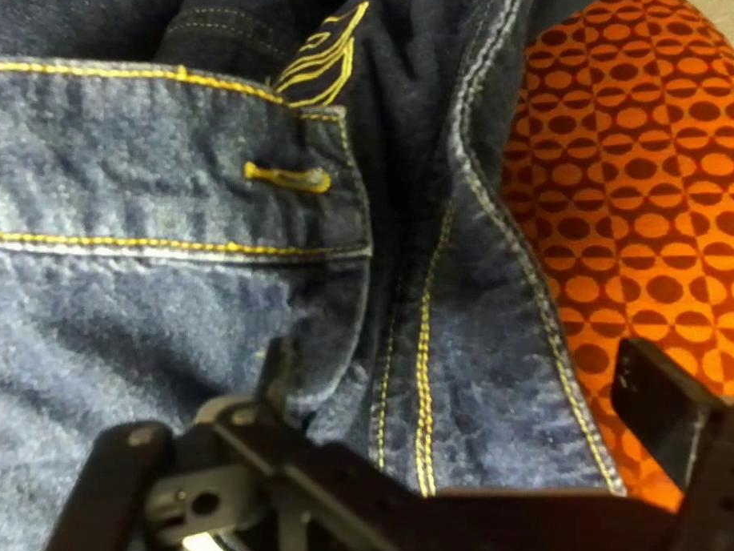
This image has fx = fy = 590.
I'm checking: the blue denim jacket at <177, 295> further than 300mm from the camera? No
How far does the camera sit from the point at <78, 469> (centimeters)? 15.3
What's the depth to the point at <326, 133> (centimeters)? 15.3
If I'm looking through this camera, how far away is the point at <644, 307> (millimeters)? 233
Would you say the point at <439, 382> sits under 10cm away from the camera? No
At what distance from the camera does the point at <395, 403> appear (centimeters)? 17.3
